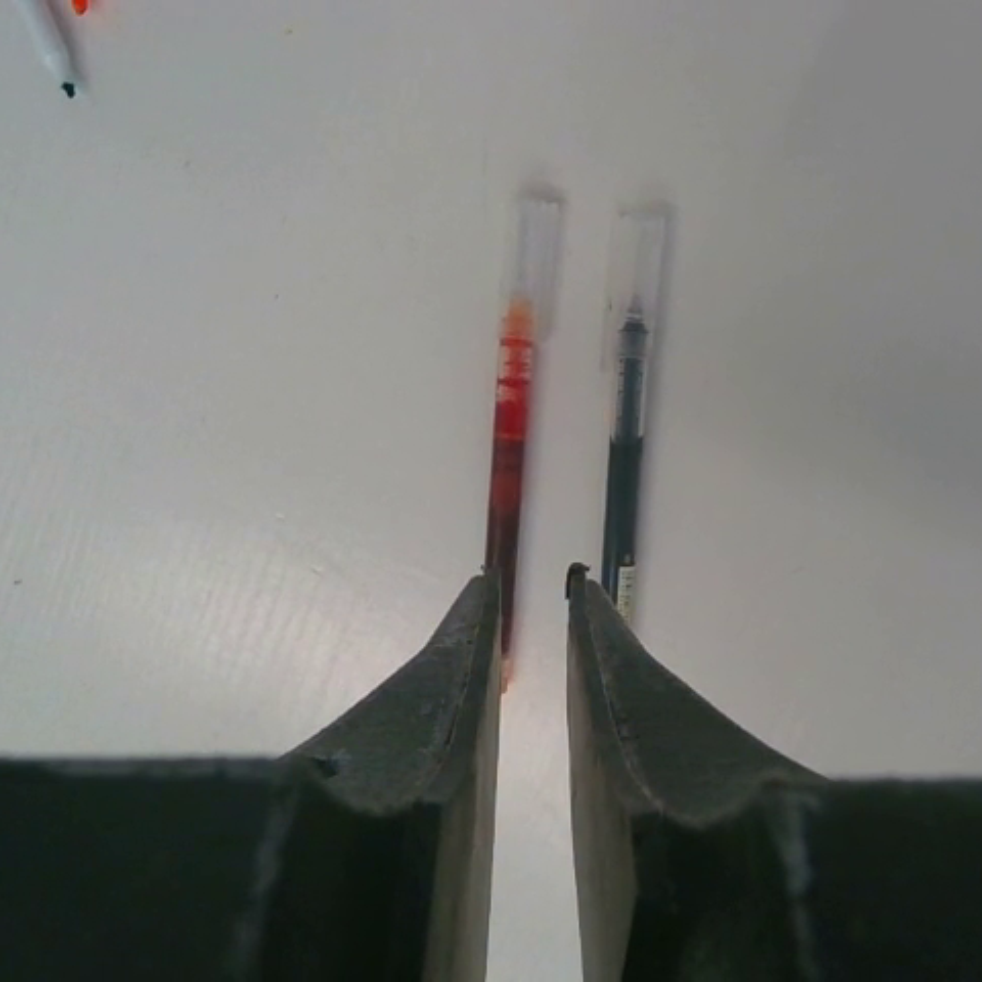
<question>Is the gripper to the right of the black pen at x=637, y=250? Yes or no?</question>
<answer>No.</answer>
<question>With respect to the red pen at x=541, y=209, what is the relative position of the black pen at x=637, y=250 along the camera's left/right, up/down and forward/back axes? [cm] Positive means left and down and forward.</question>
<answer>-2.7, +1.3, -0.4</answer>
